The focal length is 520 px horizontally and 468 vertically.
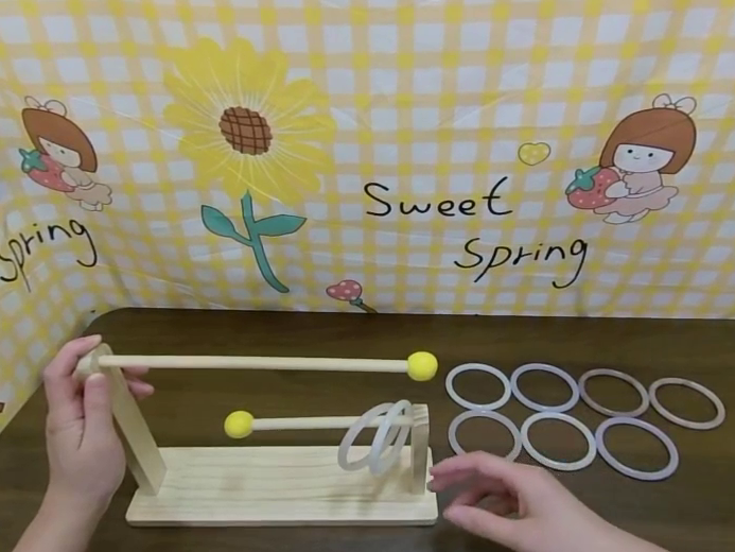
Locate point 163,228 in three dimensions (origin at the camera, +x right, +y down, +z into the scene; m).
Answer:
(-0.246, -0.064, 0.619)

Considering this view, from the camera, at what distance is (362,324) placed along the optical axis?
72.5cm

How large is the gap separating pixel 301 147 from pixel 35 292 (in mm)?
406

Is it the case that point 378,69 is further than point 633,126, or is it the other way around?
point 633,126

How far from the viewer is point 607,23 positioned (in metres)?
0.435

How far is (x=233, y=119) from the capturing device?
517mm

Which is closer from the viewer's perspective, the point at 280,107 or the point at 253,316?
the point at 280,107

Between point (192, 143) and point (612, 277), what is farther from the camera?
point (612, 277)

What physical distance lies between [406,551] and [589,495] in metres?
0.183

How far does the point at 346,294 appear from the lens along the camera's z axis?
27.33 inches

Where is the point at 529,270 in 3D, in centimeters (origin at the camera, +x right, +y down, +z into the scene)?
(20.1, -0.8, 64.4)

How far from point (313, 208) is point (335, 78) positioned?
0.164m

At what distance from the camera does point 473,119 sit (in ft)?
1.604

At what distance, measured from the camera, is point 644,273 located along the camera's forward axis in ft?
2.108

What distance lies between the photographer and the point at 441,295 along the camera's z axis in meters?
0.689

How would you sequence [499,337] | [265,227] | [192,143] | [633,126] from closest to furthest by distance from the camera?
[633,126] → [192,143] → [265,227] → [499,337]

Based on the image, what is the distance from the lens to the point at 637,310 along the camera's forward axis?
0.692 m

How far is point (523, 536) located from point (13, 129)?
678 millimetres

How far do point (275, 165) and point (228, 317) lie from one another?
0.293 metres

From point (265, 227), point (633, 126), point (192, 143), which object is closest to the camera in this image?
point (633, 126)

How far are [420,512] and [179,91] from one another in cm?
50.1

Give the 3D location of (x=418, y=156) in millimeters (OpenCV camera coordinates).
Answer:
(51, -134, 517)

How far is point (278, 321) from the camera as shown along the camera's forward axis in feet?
2.415
